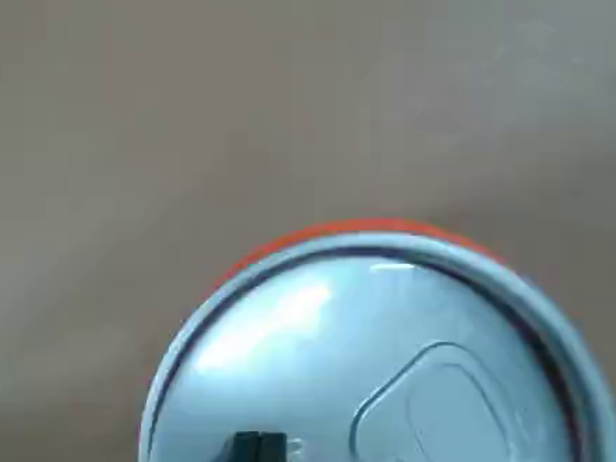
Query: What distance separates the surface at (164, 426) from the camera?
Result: Roughly 16.4 centimetres
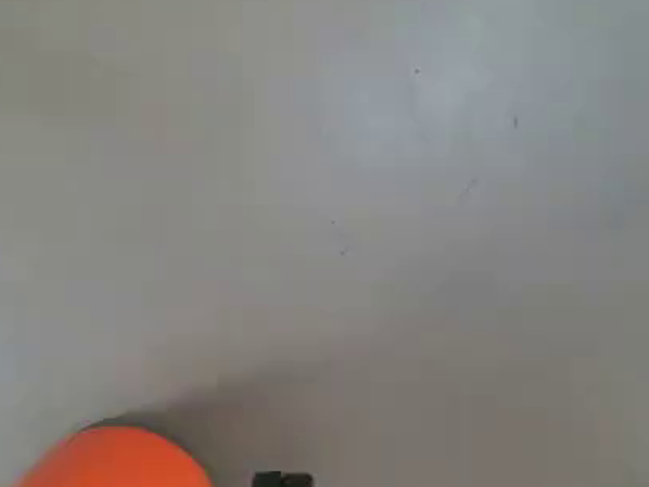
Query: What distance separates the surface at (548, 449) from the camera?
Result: Roughly 56.6 centimetres
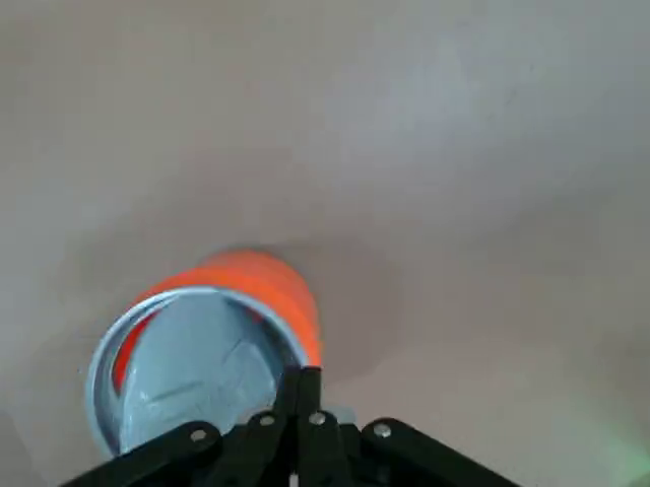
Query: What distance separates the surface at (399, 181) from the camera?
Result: Roughly 47.7 centimetres
